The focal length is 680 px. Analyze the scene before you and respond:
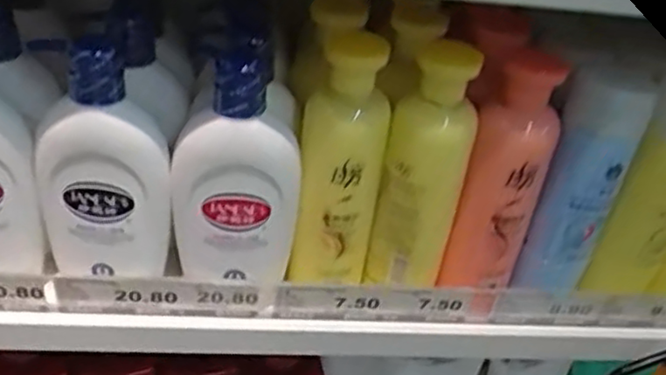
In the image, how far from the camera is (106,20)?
0.49 m

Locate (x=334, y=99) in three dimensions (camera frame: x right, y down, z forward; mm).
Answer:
(1, -62, 477)

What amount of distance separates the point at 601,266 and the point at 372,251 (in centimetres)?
18.8

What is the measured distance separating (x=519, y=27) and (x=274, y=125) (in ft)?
0.59

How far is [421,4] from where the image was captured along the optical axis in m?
0.47

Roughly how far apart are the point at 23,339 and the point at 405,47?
1.227 ft

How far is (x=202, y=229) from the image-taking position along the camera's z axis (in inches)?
19.68

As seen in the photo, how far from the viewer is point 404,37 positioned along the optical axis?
528 mm

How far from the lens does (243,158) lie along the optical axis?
18.32 inches

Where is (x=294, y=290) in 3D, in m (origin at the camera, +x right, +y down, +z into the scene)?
(-0.030, 0.081, 0.535)

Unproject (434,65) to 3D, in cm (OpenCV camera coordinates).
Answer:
(6.8, -8.1, 45.3)

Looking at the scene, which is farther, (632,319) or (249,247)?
(632,319)

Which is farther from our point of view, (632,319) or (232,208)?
(632,319)

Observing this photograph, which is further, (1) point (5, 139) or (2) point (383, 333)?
(2) point (383, 333)

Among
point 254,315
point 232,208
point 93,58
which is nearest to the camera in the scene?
point 93,58

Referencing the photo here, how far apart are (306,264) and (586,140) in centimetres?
22.6

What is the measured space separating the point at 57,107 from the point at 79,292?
152 mm

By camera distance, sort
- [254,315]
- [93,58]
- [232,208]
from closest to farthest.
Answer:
1. [93,58]
2. [232,208]
3. [254,315]

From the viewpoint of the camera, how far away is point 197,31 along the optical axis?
21.62 inches

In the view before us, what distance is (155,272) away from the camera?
0.52m

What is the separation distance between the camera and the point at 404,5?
0.48 m

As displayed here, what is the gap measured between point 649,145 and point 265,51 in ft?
0.92

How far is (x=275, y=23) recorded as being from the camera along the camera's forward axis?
509 mm
